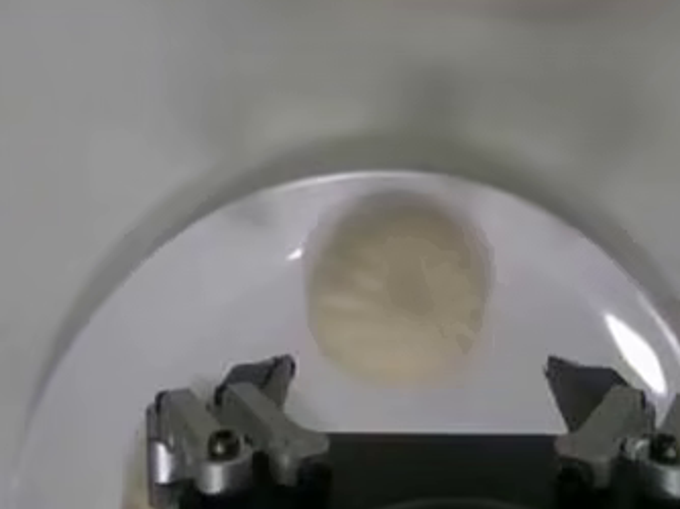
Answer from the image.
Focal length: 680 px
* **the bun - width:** 3.3 in
